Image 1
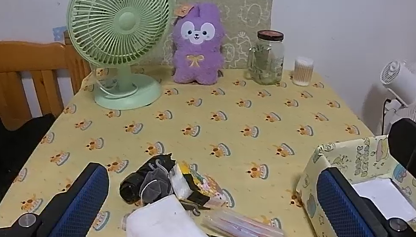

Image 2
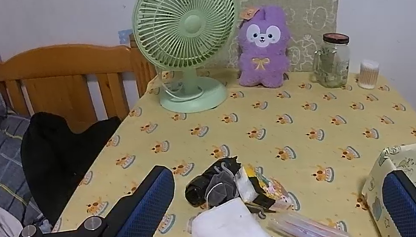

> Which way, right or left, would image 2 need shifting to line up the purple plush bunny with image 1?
left
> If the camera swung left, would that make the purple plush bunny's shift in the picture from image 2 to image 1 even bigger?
no
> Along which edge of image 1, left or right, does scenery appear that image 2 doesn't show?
right
